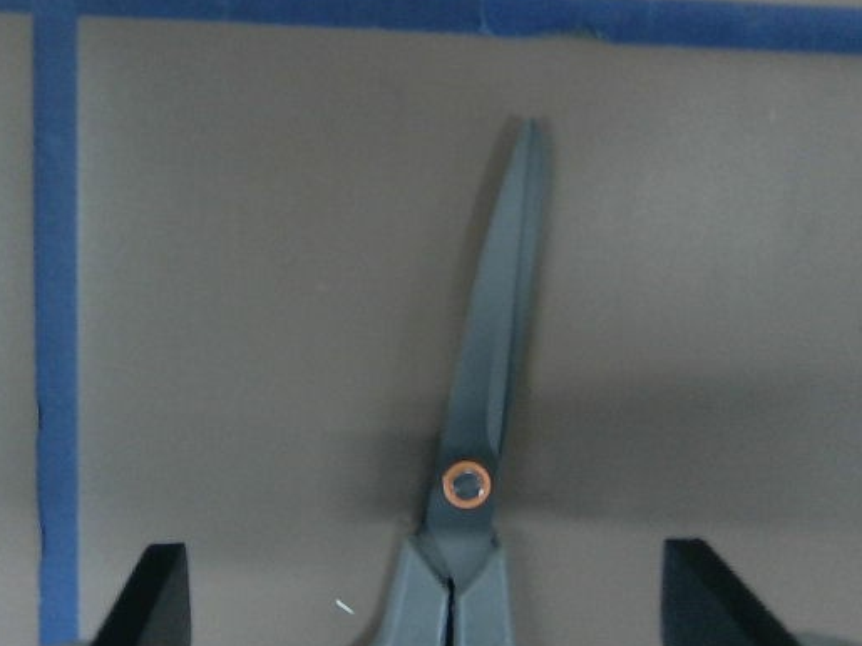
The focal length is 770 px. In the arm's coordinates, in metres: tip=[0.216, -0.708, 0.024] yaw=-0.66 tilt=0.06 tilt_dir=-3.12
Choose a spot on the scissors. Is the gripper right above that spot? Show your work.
Scissors: at (446, 626)
Where the gripper would land: (417, 522)
Error right in the picture ~ 0.006 m
Error up in the picture ~ -0.024 m
Picture right, in the arm's axes = (cos(yaw), sin(yaw)) = (cos(-0.66), sin(-0.66)) = (0.790, -0.613)
Picture up, in the arm's axes = (-sin(yaw), cos(yaw)) = (0.613, 0.790)
Move = error right * picture right + error up * picture up = 0.006 * (0.790, -0.613) + (-0.024) * (0.613, 0.790) = (-0.010, -0.023) m
New position = tip + move = (0.216, -0.708) + (-0.010, -0.023) = (0.206, -0.731) m
Distance to move = sqrt((-0.010)**2 + (-0.023)**2) = 0.025 m
Lined up (within 0.02 m)? 0.025 >= 0.02, so no
